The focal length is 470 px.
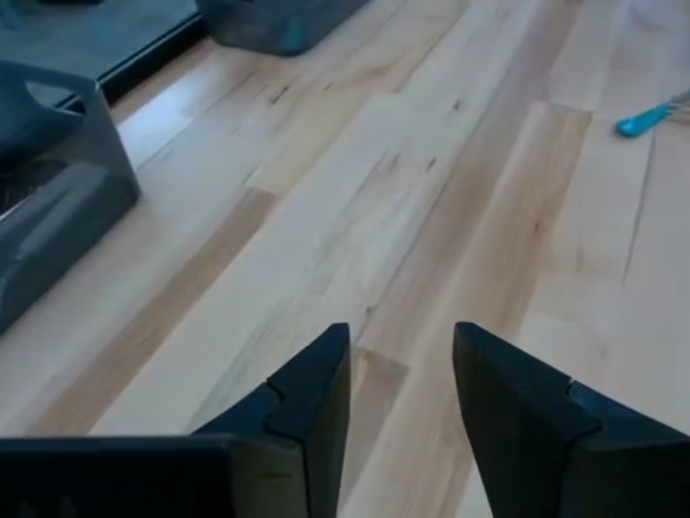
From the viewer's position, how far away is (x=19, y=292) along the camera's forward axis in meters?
0.281

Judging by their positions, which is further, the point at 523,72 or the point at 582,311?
the point at 523,72

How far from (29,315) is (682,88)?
50.0 centimetres

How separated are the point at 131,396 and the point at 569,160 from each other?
31.4cm

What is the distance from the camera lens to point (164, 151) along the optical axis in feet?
1.253

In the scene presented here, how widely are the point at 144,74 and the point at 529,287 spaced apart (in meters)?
0.412

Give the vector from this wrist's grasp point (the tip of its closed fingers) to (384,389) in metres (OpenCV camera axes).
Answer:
(0.006, 0.045, 0.121)

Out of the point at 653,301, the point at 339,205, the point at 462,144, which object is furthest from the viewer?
the point at 462,144

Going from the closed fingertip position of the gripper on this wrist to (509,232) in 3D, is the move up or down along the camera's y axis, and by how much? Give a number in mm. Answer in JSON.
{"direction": "up", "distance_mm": 37}

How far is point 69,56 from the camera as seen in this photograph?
2.411 metres

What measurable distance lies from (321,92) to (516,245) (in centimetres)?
23.0

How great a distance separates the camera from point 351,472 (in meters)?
0.207

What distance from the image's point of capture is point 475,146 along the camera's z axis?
0.345 meters

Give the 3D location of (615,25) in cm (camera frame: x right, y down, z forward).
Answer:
(26.1, -22.5, 43.9)

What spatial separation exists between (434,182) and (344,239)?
79 millimetres

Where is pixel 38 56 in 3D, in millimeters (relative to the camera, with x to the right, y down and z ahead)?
(-1589, -1047, 2450)

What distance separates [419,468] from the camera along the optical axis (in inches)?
8.07

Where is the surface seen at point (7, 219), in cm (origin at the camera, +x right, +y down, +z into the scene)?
(-18.6, -2.2, 26.1)

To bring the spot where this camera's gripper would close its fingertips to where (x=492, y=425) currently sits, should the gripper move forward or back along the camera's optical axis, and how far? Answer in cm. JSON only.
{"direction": "back", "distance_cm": 2.8}

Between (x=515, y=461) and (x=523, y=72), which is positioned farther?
(x=523, y=72)

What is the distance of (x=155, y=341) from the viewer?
0.868ft

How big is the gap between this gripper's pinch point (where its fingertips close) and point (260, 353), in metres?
0.158

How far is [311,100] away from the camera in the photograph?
1.337 ft

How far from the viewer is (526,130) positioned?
35.0cm

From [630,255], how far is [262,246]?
0.223 meters

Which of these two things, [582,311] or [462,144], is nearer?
[582,311]

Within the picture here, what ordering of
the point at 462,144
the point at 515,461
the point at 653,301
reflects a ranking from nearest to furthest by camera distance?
the point at 515,461 < the point at 653,301 < the point at 462,144
